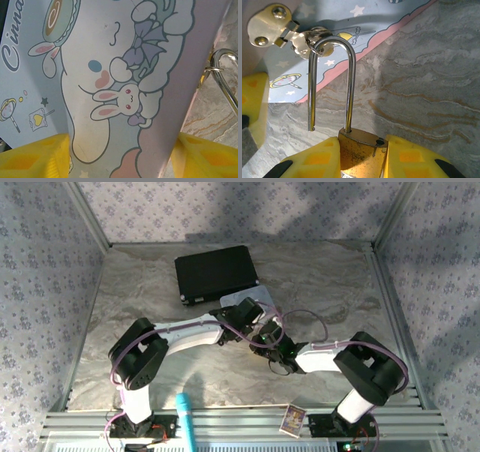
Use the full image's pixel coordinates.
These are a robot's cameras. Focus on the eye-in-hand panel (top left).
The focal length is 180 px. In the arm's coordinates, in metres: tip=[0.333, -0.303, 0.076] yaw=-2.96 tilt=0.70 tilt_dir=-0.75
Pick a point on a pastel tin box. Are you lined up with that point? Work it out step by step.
Pastel tin box: pixel (106, 49)
Going straight down, the gripper lands at: (117, 142)
Offset right in the image ≈ 0.001 m
Offset up in the image ≈ 0.047 m
Image right, in the arm's axes = (cos(yaw), sin(yaw)) = (cos(-2.96), sin(-2.96)) = (-0.984, -0.181)
Image up, in the arm's axes = (-sin(yaw), cos(yaw)) = (0.181, -0.984)
Move = offset right × image right + offset up × image up = 0.001 × (-0.984, -0.181) + 0.047 × (0.181, -0.984) = (0.008, -0.046) m
Target = tip + move = (0.333, -0.303) + (0.008, -0.046) = (0.341, -0.349) m
Length of the move = √(0.008² + (-0.046)²) = 0.047 m
Lined up (within 0.02 m)? 0.047 ≥ 0.02, so no
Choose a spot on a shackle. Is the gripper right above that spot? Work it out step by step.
Shackle: pixel (237, 90)
Going straight down, the gripper lands at: (117, 142)
Offset right in the image ≈ 0.062 m
Offset up in the image ≈ 0.027 m
Image right, in the arm's axes = (cos(yaw), sin(yaw)) = (cos(-2.96), sin(-2.96)) = (-0.984, -0.181)
Image up, in the arm's axes = (-sin(yaw), cos(yaw)) = (0.181, -0.984)
Move = offset right × image right + offset up × image up = 0.062 × (-0.984, -0.181) + 0.027 × (0.181, -0.984) = (-0.056, -0.038) m
Target = tip + move = (0.333, -0.303) + (-0.056, -0.038) = (0.277, -0.341) m
Length of the move = √((-0.056)² + (-0.038)²) = 0.068 m
Lined up (within 0.02 m)? 0.068 ≥ 0.02, so no
